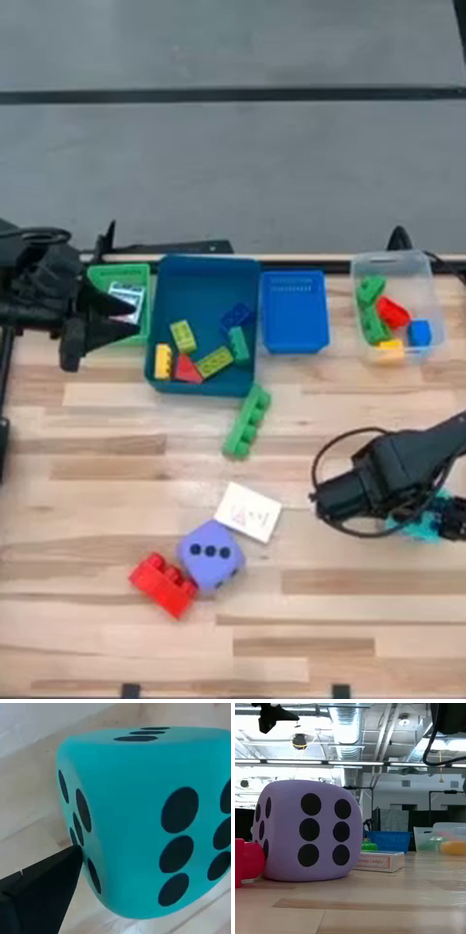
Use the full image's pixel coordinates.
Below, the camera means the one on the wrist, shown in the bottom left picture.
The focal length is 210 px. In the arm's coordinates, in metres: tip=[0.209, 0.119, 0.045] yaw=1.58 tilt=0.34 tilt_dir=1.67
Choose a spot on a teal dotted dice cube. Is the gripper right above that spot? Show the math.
Teal dotted dice cube: at (154, 815)
Spot straight below the gripper: (158, 854)
Offset right in the image ≈ -0.016 m
Offset up in the image ≈ 0.031 m
Image right, in the arm's axes = (cos(yaw), sin(yaw)) = (cos(1.58), sin(1.58)) = (-0.009, 1.000)
Image up, in the arm's axes = (-sin(yaw), cos(yaw)) = (-1.000, -0.009)
Move = offset right × image right + offset up × image up = -0.016 × (-0.009, 1.000) + 0.031 × (-1.000, -0.009) = (-0.031, -0.016) m
Goal = tip + move = (0.209, 0.119) + (-0.031, -0.016) = (0.178, 0.103) m
Length of the move = √((-0.031)² + (-0.016)²) = 0.035 m
Lined up (within 0.02 m)? 0.035 ≥ 0.02, so no
